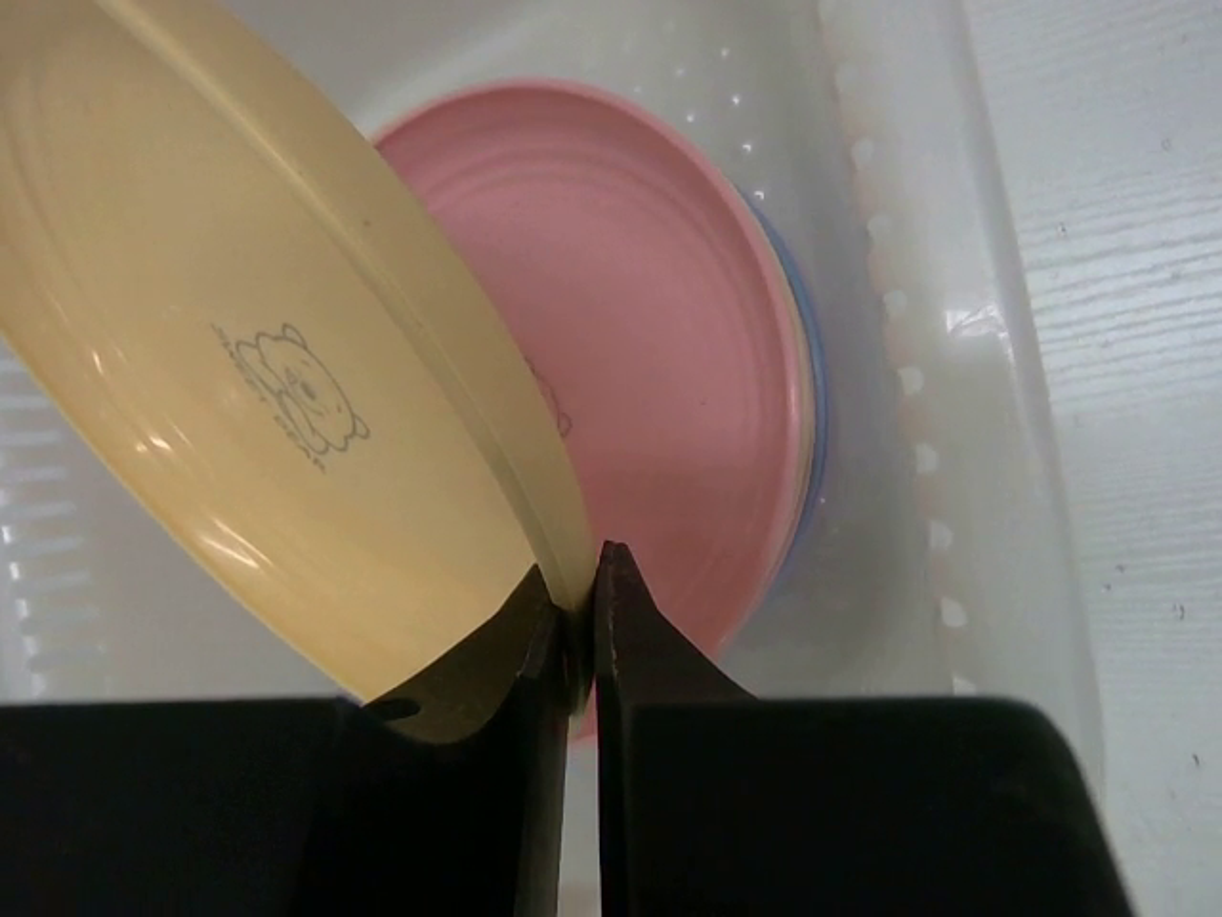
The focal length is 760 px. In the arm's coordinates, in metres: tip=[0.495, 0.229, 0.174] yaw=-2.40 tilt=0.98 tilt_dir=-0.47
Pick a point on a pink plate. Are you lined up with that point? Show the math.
Pink plate: pixel (669, 402)
Where the gripper would land if it went straight down: (716, 534)
Gap right in the image ≈ -0.014 m
Gap up in the image ≈ 0.038 m
Image right, in the arm's axes = (cos(yaw), sin(yaw)) = (cos(-2.40), sin(-2.40)) = (-0.737, -0.675)
Image up, in the arm's axes = (-sin(yaw), cos(yaw)) = (0.675, -0.737)
Move = gap right * image right + gap up * image up = -0.014 * (-0.737, -0.675) + 0.038 * (0.675, -0.737) = (0.036, -0.019) m
Goal = tip + move = (0.495, 0.229) + (0.036, -0.019) = (0.531, 0.210) m
Distance to move = sqrt(0.036^2 + (-0.019)^2) = 0.041 m
Lined up (within 0.02 m)? 0.041 >= 0.02, so no
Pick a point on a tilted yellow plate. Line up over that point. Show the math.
Tilted yellow plate: pixel (249, 383)
Where the gripper would land if it went straight down: (716, 534)
Gap right in the image ≈ -0.080 m
Gap up in the image ≈ 0.040 m
Image right, in the arm's axes = (cos(yaw), sin(yaw)) = (cos(-2.40), sin(-2.40)) = (-0.737, -0.675)
Image up, in the arm's axes = (-sin(yaw), cos(yaw)) = (0.675, -0.737)
Move = gap right * image right + gap up * image up = -0.080 * (-0.737, -0.675) + 0.040 * (0.675, -0.737) = (0.086, 0.025) m
Goal = tip + move = (0.495, 0.229) + (0.086, 0.025) = (0.581, 0.254) m
Distance to move = sqrt(0.086^2 + 0.025^2) = 0.090 m
Already lined up (within 0.02 m)? 0.090 >= 0.02, so no
